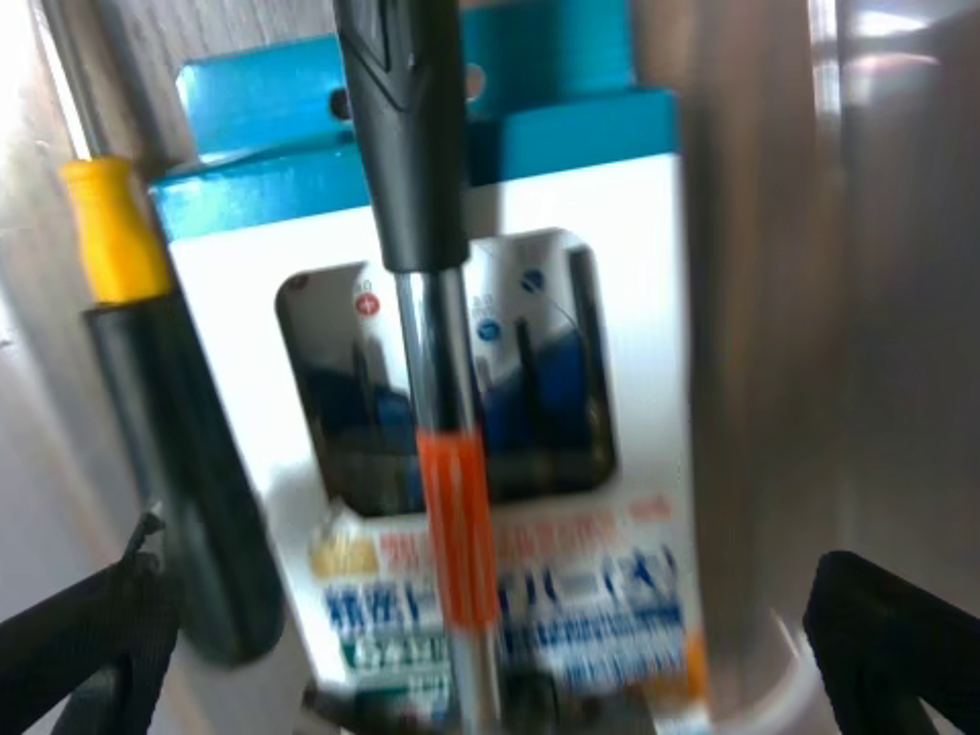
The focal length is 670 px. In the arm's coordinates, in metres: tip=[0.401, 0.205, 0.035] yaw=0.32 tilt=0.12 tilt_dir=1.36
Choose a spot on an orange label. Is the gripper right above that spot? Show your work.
Orange label: pixel (454, 468)
Where the gripper would land: (482, 579)
Error right in the picture ≈ -0.004 m
Error up in the picture ≈ 0.020 m
Picture right, in the arm's axes = (cos(yaw), sin(yaw)) = (cos(0.32), sin(0.32)) = (0.949, 0.315)
Picture up, in the arm's axes = (-sin(yaw), cos(yaw)) = (-0.315, 0.949)
Move = error right × picture right + error up × picture up = -0.004 × (0.949, 0.315) + 0.020 × (-0.315, 0.949) = (-0.010, 0.018) m
Goal = tip + move = (0.401, 0.205) + (-0.010, 0.018) = (0.391, 0.223) m
Distance to move = √((-0.010)² + 0.018²) = 0.021 m
Lined up (within 0.02 m)? 0.021 ≥ 0.02, so no
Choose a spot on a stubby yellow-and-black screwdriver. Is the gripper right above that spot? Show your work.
Stubby yellow-and-black screwdriver: pixel (190, 472)
Where the gripper would land: (482, 579)
Error right in the picture ≈ -0.052 m
Error up in the picture ≈ 0.007 m
Picture right, in the arm's axes = (cos(yaw), sin(yaw)) = (cos(0.32), sin(0.32)) = (0.949, 0.315)
Picture up, in the arm's axes = (-sin(yaw), cos(yaw)) = (-0.315, 0.949)
Move = error right × picture right + error up × picture up = -0.052 × (0.949, 0.315) + 0.007 × (-0.315, 0.949) = (-0.052, -0.010) m
Goal = tip + move = (0.401, 0.205) + (-0.052, -0.010) = (0.349, 0.195) m
Distance to move = √((-0.052)² + (-0.010)²) = 0.053 m
Lined up (within 0.02 m)? 0.053 ≥ 0.02, so no
